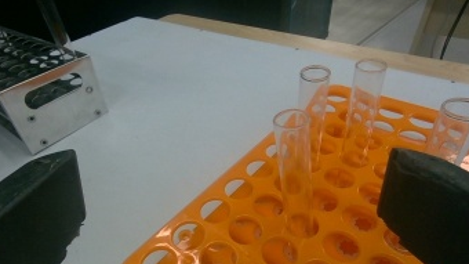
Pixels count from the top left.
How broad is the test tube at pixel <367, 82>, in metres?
0.014 m
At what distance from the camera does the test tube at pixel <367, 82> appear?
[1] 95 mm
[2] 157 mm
2
